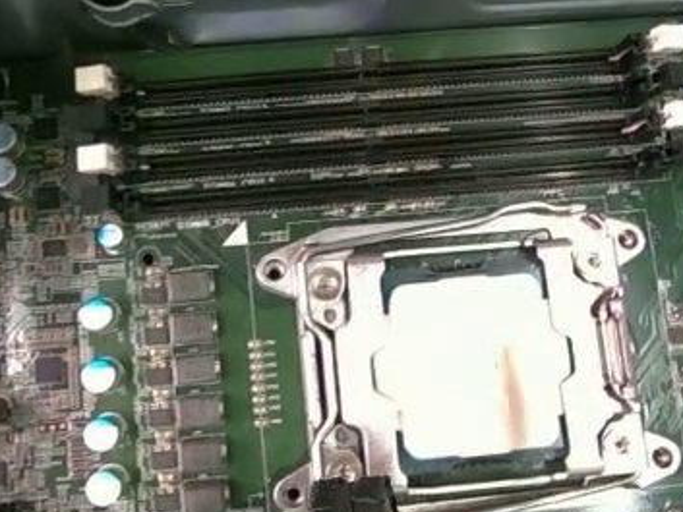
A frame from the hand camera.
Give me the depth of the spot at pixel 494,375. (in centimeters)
19.4 cm
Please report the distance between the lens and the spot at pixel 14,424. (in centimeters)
19.1 cm
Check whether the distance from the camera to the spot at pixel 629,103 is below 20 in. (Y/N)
Y
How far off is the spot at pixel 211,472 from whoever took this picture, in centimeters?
19.2 cm
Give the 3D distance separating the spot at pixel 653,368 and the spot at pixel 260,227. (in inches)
4.3 in
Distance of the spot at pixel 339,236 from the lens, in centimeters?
20.1 cm
